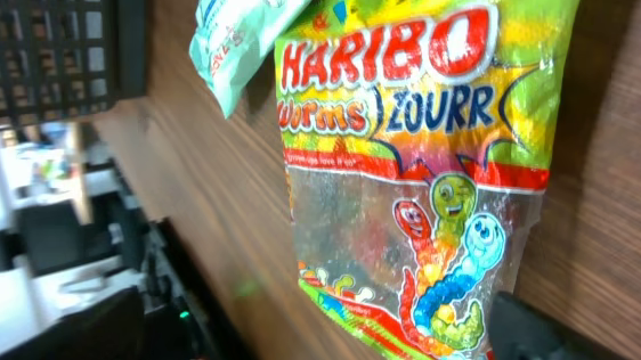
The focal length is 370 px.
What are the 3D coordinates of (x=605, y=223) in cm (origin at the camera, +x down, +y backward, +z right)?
(1.4, -11.8, 9.1)

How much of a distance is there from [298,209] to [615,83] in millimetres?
135

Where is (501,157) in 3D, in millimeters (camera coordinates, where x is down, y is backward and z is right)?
(-7, -117, 57)

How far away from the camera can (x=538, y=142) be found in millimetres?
113

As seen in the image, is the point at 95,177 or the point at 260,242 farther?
the point at 95,177

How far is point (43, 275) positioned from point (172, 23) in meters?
2.571

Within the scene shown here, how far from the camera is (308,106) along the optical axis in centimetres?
16.9

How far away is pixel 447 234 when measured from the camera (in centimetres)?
13.5

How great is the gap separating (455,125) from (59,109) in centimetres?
41.9

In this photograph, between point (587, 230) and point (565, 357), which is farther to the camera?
point (587, 230)

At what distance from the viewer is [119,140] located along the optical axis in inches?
23.22

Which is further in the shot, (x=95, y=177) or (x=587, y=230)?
(x=95, y=177)

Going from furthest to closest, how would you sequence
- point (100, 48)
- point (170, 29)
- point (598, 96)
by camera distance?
point (100, 48)
point (170, 29)
point (598, 96)

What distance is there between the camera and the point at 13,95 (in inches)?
13.60

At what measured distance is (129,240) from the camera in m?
2.209

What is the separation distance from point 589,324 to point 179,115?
0.357m

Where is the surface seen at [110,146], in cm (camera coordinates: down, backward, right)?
(-6.0, -65.1, -37.6)

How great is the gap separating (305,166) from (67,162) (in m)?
1.999

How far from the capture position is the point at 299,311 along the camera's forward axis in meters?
0.272

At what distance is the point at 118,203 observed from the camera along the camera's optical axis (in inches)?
87.52

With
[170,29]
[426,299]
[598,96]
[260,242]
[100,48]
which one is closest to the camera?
[598,96]

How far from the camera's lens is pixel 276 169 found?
0.835 feet

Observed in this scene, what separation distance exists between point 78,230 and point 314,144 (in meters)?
2.542
